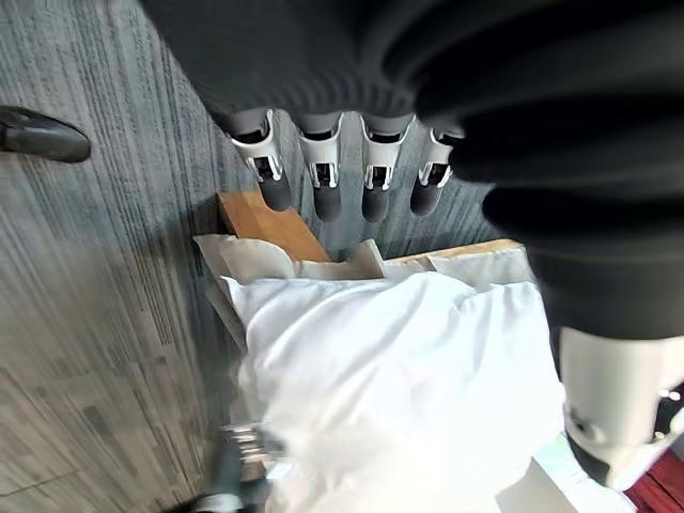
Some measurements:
From the lens, the point at <373, 154> is about 137 mm away.
Comparing the point at <342, 448> and the point at <616, 286>, the more distant object is the point at <342, 448>.
In terms of distance to the camera, between the point at <649, 336> and the point at <108, 370> the larger belongs to the point at <108, 370>.
From where the picture was taken, the point at <454, 94> is about 60 mm away.
In the real scene, the point at <342, 448> and the point at <373, 154> are separated by 332 mm, point to point.
Along the camera's viewing axis, the point at <290, 436> is 369 mm out.
Going straight from the point at <290, 436> to the point at <616, 286> covers 372 mm.
